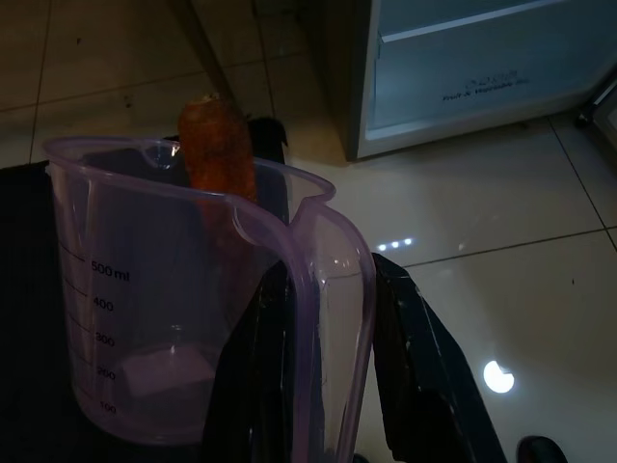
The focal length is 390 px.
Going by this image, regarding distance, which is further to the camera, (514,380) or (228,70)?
(228,70)

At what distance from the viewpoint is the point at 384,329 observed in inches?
3.30

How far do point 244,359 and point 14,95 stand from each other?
1.203 m

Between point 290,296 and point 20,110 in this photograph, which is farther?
point 20,110

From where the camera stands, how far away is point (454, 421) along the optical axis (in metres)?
0.060

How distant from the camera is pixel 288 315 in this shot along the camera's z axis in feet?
0.256

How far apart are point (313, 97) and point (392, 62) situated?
12.70 inches

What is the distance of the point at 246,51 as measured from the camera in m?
0.957

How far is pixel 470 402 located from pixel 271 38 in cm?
105.0

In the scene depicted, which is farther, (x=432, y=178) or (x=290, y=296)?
(x=432, y=178)

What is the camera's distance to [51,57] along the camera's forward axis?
1016mm

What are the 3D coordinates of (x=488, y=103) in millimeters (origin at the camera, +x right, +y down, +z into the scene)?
(348, -250, 771)

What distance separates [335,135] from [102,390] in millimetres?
783

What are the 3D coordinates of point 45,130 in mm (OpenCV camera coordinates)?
(-618, -232, 907)

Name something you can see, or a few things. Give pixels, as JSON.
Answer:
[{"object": "carrot", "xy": [217, 145]}, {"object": "purple jug", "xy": [165, 319]}]

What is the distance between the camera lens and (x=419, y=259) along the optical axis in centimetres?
75.5

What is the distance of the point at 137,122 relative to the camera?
35.25 inches

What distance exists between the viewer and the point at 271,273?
8.9 centimetres
